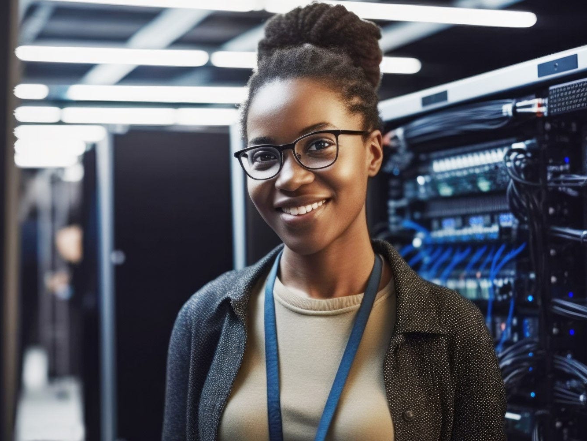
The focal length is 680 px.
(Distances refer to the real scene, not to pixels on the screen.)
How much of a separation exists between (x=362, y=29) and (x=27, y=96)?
7.20m

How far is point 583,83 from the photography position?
1514 mm

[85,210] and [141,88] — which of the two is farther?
[141,88]

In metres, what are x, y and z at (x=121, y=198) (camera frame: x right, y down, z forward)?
(-0.65, -0.08, 2.57)

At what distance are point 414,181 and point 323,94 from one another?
96 cm

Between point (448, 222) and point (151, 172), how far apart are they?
3.78 feet

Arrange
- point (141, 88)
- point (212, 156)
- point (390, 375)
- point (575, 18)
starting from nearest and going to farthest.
point (390, 375) → point (212, 156) → point (575, 18) → point (141, 88)

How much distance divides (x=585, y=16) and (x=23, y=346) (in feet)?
19.9

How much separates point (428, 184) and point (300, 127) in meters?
0.94

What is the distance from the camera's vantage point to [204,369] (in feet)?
4.43

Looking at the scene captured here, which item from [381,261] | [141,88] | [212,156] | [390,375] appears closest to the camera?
[390,375]

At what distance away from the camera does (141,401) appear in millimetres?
2618

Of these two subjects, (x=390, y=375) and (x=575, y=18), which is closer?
(x=390, y=375)

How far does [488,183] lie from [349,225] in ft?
2.43

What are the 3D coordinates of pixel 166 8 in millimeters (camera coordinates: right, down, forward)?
(-1138, -1897, 6083)

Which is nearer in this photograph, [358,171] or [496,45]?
[358,171]

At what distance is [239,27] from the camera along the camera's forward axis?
6697 mm

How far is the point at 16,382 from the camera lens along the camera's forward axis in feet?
1.33

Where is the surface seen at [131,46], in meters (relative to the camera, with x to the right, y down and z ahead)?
(-1.65, -1.77, 6.91)

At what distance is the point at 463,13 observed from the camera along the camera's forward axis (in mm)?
4648

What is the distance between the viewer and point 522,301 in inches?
68.6

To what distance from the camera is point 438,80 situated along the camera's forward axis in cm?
815

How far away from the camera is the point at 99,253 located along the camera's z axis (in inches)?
109
